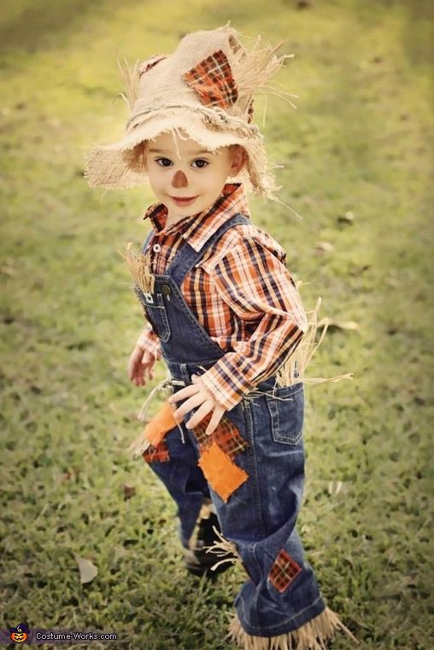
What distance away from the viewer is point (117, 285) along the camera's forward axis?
3.97 metres

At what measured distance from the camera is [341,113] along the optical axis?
17.7 ft

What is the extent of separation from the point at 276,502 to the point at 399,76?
14.5 ft

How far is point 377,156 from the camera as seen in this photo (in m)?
4.92

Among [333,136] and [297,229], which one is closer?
[297,229]

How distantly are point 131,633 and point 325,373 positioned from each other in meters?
1.42

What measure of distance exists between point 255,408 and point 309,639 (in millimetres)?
738

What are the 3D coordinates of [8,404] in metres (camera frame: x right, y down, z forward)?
(-0.86, 0.33, 3.31)

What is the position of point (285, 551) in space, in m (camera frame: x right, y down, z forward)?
(0.19, 0.62, 2.18)

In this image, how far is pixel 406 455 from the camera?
9.84 feet

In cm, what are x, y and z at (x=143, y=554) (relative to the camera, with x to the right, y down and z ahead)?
(-24, 77, 266)

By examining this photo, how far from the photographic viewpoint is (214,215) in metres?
1.96

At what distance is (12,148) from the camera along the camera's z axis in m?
5.17

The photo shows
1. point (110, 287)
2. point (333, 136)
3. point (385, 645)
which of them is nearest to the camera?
point (385, 645)

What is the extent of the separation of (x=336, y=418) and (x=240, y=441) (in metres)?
1.19

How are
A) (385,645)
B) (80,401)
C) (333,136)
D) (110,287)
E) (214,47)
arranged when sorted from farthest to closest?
(333,136) > (110,287) > (80,401) > (385,645) > (214,47)

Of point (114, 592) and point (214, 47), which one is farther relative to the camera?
point (114, 592)

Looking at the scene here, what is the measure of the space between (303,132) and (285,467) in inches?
138

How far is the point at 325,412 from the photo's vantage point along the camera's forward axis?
3.21 meters

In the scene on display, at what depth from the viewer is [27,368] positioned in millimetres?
3512

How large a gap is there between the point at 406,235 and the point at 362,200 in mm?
403

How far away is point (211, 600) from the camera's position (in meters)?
2.51

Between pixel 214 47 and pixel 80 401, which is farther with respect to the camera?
pixel 80 401
